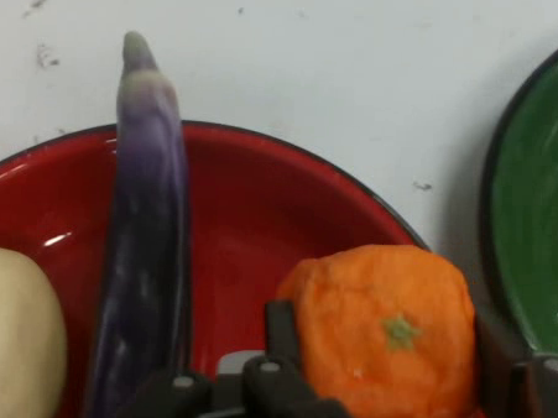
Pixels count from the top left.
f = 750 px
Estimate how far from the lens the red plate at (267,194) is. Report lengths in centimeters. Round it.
approximately 30 cm
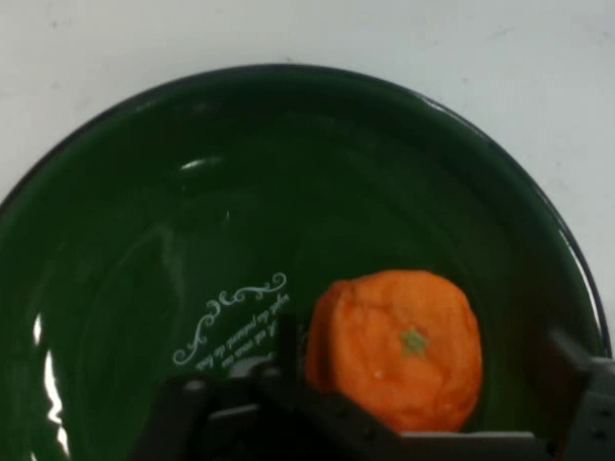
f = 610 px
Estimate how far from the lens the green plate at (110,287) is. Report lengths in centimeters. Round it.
approximately 24 cm
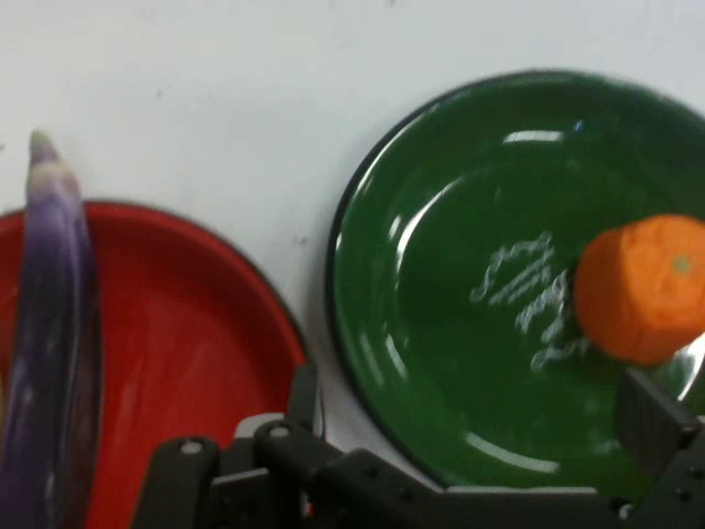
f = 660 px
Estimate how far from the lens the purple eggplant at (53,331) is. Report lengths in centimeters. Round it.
approximately 29 cm
